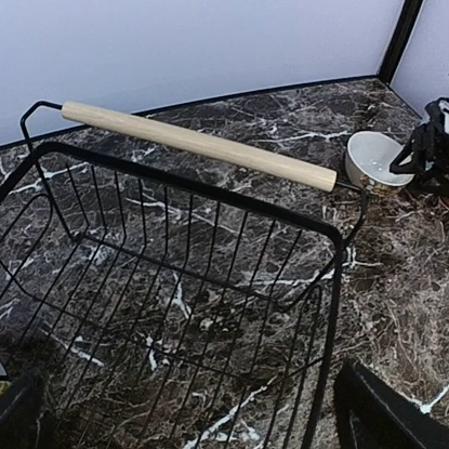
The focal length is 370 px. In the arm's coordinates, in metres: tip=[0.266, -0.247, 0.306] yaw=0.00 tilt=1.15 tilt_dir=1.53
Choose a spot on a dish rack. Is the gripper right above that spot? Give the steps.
Dish rack: at (207, 195)
Where the gripper would land: (170, 441)
Error right in the picture: about 0.026 m
Error up in the picture: about 0.197 m
Picture right, in the arm's axes = (cos(yaw), sin(yaw)) = (cos(0.00), sin(0.00)) = (1.000, 0.000)
Picture up, in the arm's axes = (-sin(yaw), cos(yaw)) = (0.000, 1.000)
Move = error right * picture right + error up * picture up = 0.026 * (1.000, 0.000) + 0.197 * (0.000, 1.000) = (0.026, 0.197) m
New position = tip + move = (0.266, -0.247) + (0.026, 0.197) = (0.292, -0.050) m
Distance to move = sqrt(0.026^2 + 0.197^2) = 0.199 m
Lined up (within 0.02 m)? 0.199 >= 0.02, so no
